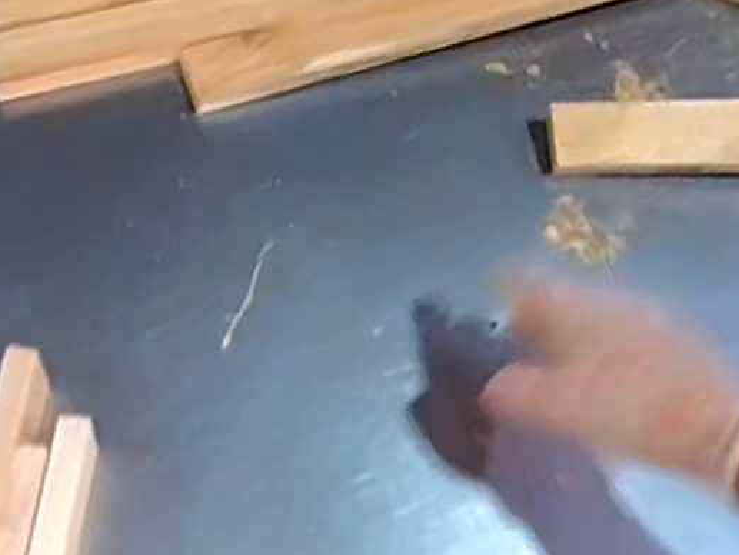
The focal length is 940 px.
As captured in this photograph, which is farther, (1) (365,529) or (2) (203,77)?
(2) (203,77)

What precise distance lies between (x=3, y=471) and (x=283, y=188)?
27.3 centimetres

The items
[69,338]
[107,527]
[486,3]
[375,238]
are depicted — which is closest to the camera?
[107,527]

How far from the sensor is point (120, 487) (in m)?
0.558

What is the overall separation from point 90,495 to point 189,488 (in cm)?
5.8

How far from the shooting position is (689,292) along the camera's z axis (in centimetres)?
68.8

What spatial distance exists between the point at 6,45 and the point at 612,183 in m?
0.464

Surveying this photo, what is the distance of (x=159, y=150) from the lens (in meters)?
0.674

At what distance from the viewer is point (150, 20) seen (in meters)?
0.715

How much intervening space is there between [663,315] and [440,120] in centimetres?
21.2

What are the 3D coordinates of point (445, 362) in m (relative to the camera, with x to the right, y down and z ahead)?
(0.049, 0.056, 0.631)

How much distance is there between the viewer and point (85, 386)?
58.4cm

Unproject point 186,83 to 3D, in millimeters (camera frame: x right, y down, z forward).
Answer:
(-138, -147, 700)

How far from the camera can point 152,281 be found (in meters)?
0.630

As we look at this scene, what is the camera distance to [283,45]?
0.723 metres

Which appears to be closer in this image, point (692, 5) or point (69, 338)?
point (69, 338)

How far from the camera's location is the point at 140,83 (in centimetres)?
69.5

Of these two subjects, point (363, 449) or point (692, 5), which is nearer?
point (363, 449)

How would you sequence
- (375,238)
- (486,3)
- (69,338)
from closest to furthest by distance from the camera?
(69,338), (375,238), (486,3)

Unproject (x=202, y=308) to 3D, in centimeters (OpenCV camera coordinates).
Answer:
(-11.1, 2.0, 62.2)

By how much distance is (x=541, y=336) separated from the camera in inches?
20.72

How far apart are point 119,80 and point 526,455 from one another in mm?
395

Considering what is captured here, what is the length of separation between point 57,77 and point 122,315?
199mm
